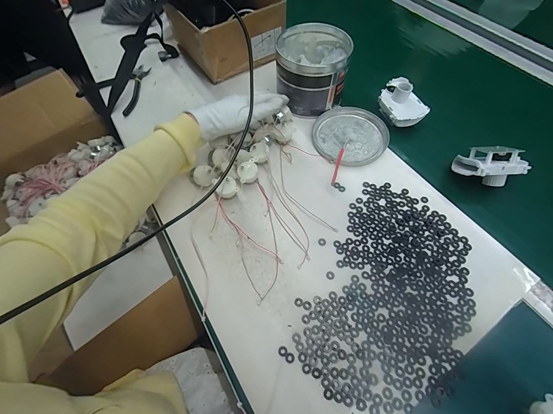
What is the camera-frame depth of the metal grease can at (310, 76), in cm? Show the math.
Opposite edges: (314, 22), (314, 117)
Physical size across the view ≈ 17.5 cm
Size in pixels = 117 - 22 = 95 px
Focal length ≈ 240 px
Depth = focal length · physical size / size in pixels = 240 · 17.5 / 95 = 44.2 cm
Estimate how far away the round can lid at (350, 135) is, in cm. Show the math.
Opposite edges: (311, 136), (389, 136)
Physical size across the view ≈ 14.1 cm
Size in pixels = 389 - 311 = 78 px
Depth = focal length · physical size / size in pixels = 240 · 14.1 / 78 = 43.4 cm
